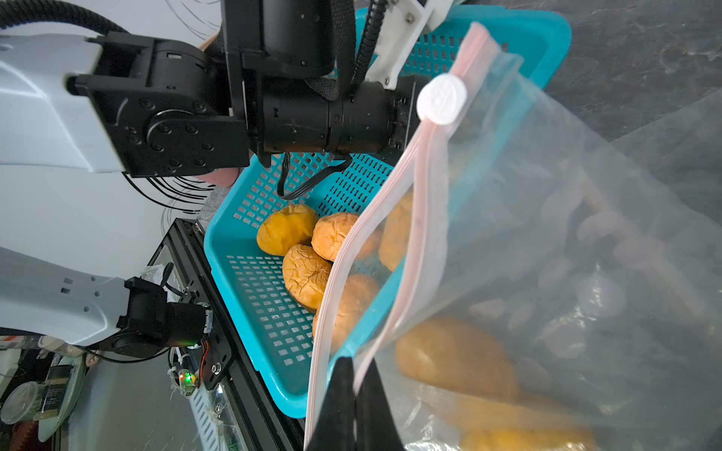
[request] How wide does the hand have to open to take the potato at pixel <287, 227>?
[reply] 4.5 centimetres
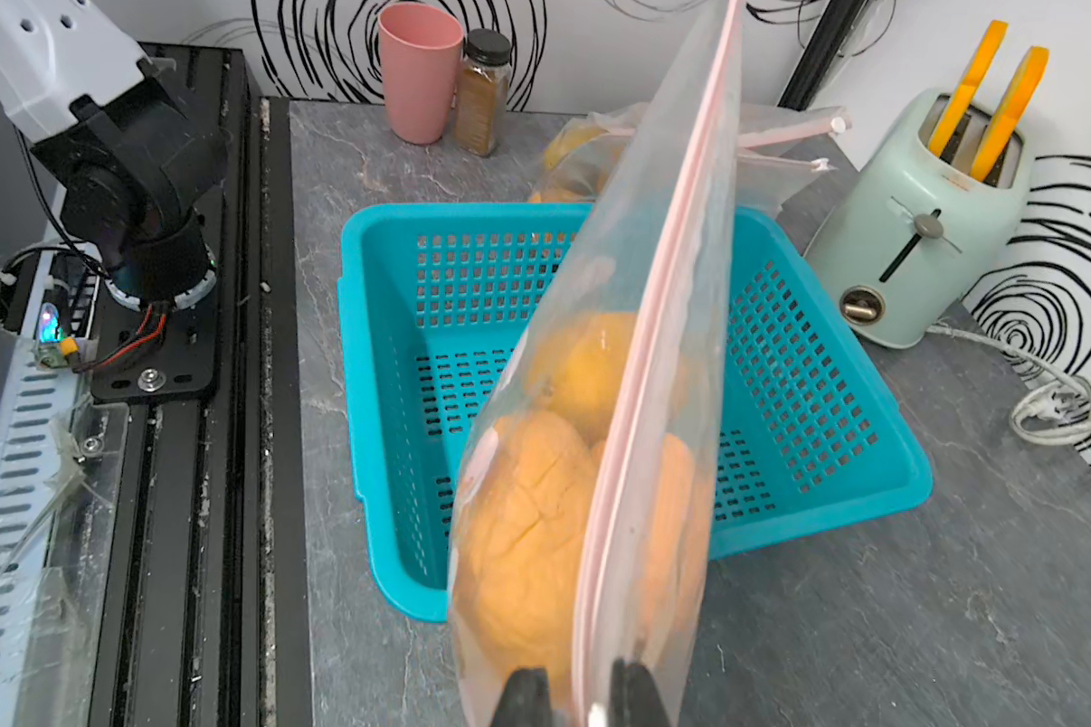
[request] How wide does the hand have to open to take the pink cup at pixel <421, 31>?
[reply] 7.2 centimetres
